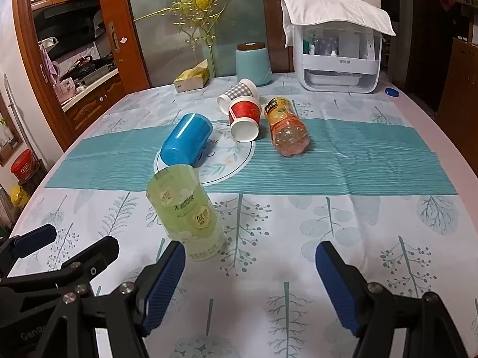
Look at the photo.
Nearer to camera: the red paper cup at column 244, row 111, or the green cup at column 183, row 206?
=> green cup
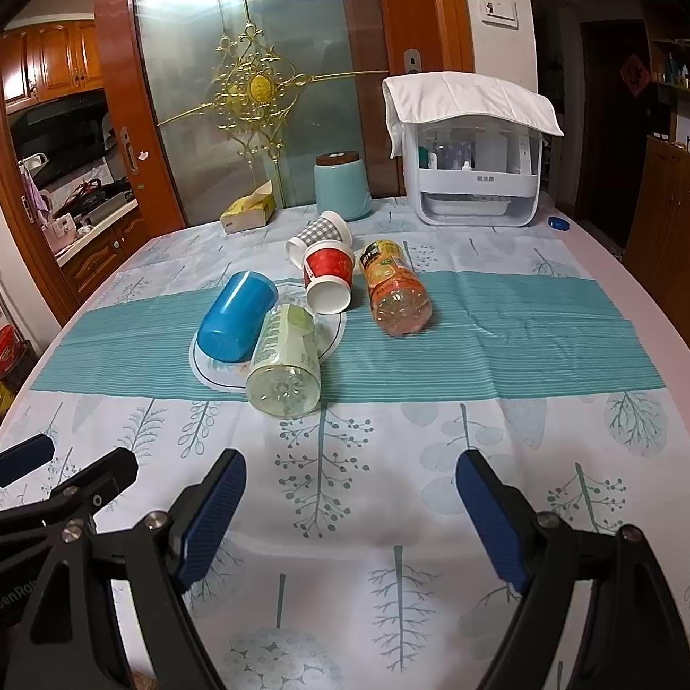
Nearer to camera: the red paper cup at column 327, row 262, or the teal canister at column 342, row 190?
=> red paper cup
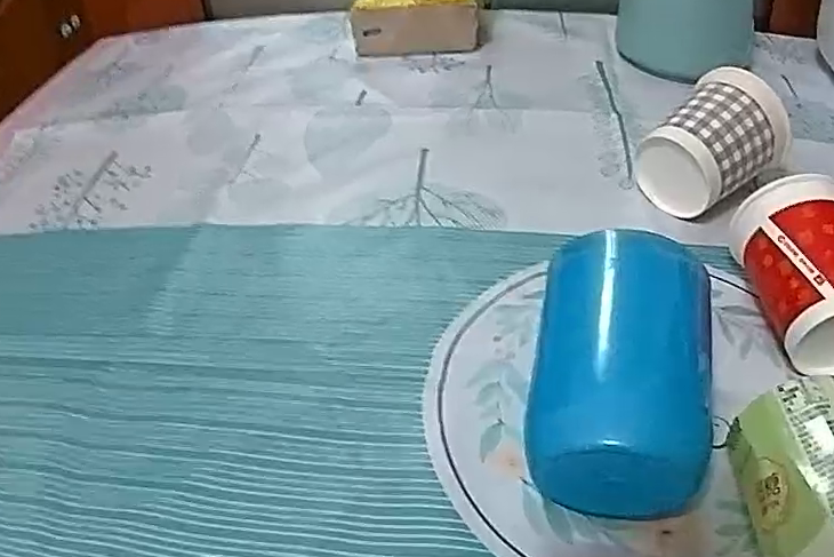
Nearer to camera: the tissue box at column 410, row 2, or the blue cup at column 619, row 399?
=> blue cup
